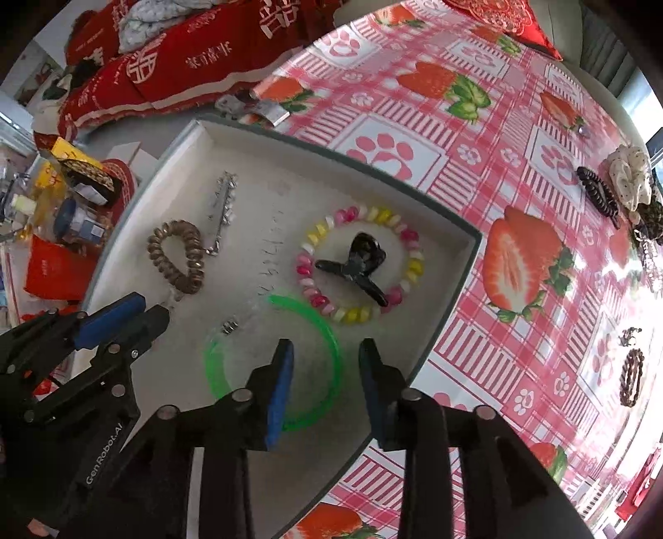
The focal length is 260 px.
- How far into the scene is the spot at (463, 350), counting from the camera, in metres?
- ~0.129 m
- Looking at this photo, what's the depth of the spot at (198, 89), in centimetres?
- ~74.2 cm
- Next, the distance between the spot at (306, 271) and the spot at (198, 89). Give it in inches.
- ~44.7 in
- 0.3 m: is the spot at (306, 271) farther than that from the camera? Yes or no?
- no
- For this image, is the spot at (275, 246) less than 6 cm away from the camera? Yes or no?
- no
